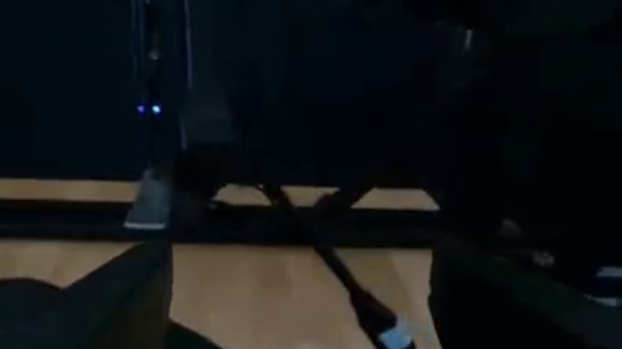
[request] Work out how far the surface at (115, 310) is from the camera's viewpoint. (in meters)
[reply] 0.068 meters.
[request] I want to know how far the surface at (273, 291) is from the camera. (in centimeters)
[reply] 55.6 centimeters.
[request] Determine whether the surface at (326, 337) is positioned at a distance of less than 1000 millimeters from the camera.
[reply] Yep.
